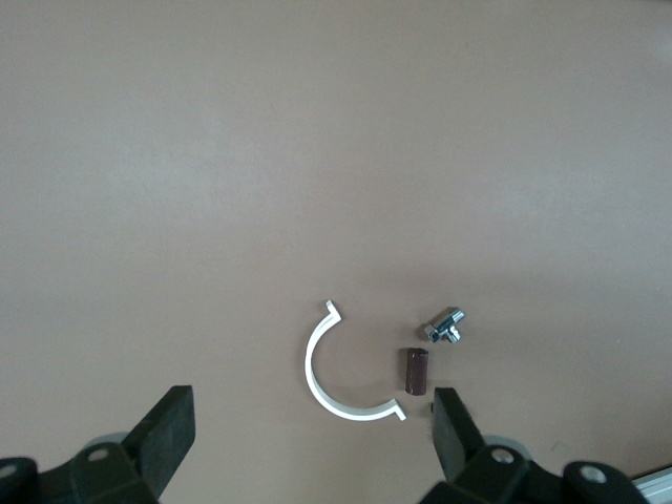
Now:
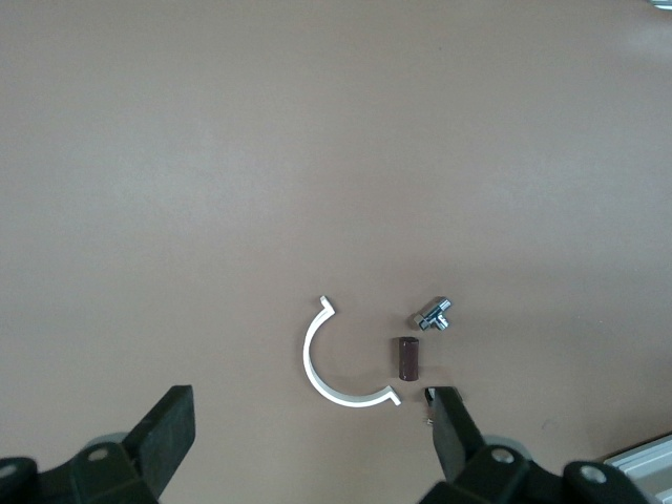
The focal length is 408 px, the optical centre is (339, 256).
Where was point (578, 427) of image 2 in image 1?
[589, 451]
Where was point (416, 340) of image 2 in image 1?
[425, 352]
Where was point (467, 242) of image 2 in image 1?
[484, 250]
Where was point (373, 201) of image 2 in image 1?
[387, 202]
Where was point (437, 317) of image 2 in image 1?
[449, 329]
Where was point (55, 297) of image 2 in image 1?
[39, 288]
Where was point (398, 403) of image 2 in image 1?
[403, 418]
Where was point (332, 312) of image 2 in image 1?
[338, 318]
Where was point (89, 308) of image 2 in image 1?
[76, 301]
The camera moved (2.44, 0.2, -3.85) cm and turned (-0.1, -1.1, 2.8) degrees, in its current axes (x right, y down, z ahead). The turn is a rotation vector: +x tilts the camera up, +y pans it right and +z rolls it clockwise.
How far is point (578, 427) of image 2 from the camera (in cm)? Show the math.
Match in image 1: (589, 451)
Lens distortion: small
With the camera's turn undone = (589, 451) rotated by (0.1, 1.1, -2.8) degrees = (609, 440)
Parallax in x = 609 - 578 = 31 px
Pixels from centre = 609 - 339 = 270 px
Depth = (focal length · move right - pixels from centre · move ahead) / parallax = (408 · 2.44 - 270 · (-3.85)) / 31 = (995.52 - (-1039.5)) / 31 = 2035.02 / 31 = 65.6 cm
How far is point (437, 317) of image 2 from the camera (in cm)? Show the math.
Match in image 1: (449, 329)
Lens distortion: small
With the camera's turn undone = (449, 329) rotated by (0.1, 1.1, -2.8) degrees = (461, 323)
Parallax in x = 461 - 437 = 24 px
Pixels from centre = 461 - 339 = 122 px
Depth = (focal length · move right - pixels from centre · move ahead) / parallax = (408 · 2.44 - 122 · (-3.85)) / 24 = (995.52 - (-469.7)) / 24 = 1465.22 / 24 = 61.1 cm
